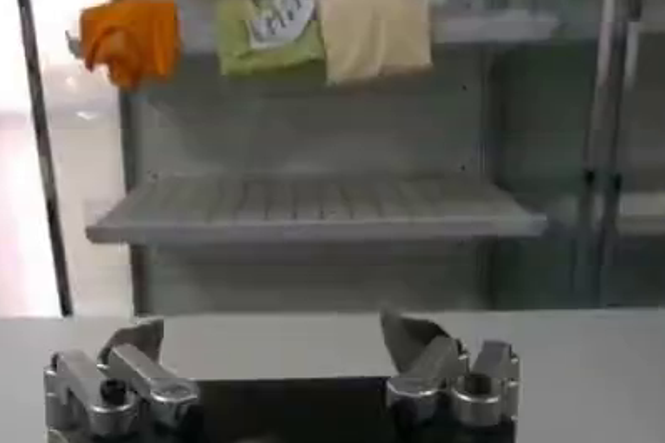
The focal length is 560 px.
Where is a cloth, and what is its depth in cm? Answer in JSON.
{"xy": [375, 19], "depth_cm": 98.7}
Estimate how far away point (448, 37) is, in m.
1.00
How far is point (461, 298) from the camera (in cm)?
146.1
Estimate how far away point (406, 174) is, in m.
1.40
